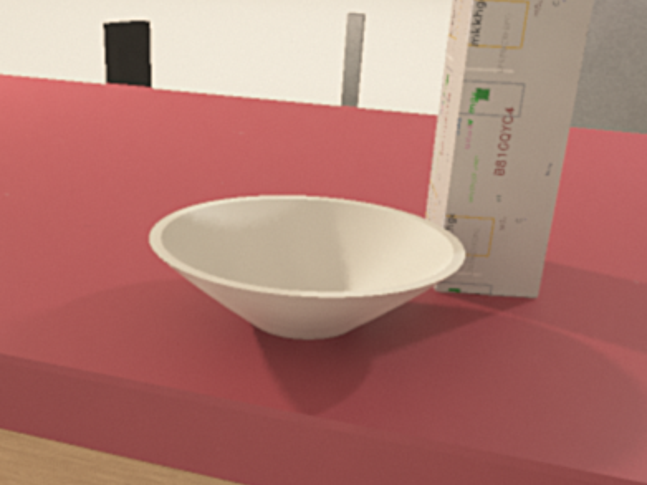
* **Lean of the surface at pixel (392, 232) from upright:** 47°
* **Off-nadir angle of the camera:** 72°
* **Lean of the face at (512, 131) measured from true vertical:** 0°
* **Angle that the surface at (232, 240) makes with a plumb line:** 49°
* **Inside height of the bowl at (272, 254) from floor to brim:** 2.9 centimetres
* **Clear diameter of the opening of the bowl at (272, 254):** 10.6 centimetres
